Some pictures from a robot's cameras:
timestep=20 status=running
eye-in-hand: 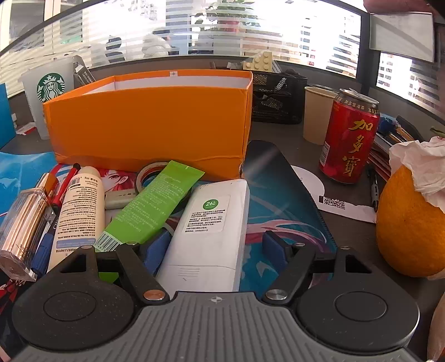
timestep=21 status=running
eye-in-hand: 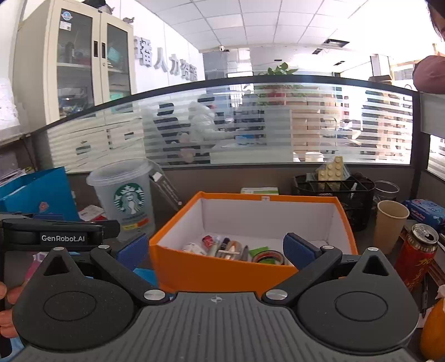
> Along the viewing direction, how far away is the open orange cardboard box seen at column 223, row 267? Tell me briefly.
I'd say 23.9 cm.
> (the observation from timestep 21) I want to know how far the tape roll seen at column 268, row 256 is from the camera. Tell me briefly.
About 34.3 cm.
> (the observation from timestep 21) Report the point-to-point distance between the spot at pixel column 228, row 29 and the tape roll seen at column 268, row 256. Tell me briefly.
It comes to 405.5 cm.
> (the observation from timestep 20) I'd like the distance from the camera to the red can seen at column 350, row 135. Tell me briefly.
About 19.7 cm.
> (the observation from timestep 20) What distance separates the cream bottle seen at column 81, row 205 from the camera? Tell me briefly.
Close to 15.5 cm.
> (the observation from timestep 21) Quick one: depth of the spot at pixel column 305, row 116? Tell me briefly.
I'd say 45.1 cm.
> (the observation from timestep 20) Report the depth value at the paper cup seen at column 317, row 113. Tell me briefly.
The depth is 30.7 cm.
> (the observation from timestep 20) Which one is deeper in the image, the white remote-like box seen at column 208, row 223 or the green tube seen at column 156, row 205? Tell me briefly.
The green tube.
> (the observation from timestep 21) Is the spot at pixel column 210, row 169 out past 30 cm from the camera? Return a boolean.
True
